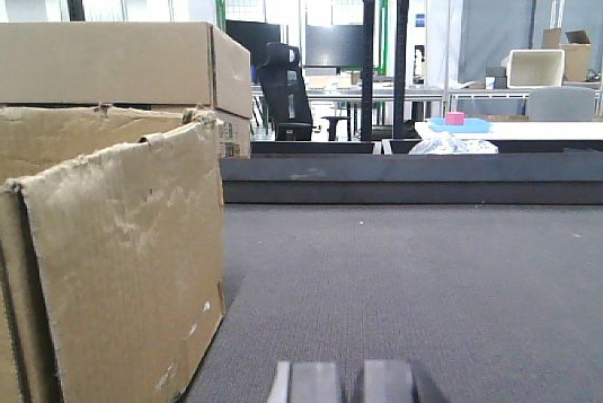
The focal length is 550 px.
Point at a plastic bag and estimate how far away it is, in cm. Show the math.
Location: (479, 145)
Endpoints: (419, 143), (489, 143)
Size in pixels = 489 - 419 = 70 px
True size: about 20.7 cm
Distance = focal length * true size / size in pixels = 550 * 20.7 / 70 = 162.6 cm
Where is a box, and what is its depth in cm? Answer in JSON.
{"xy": [106, 307], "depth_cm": 26.6}
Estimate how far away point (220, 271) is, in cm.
50.8
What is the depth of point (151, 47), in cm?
90.5
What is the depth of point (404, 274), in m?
0.630
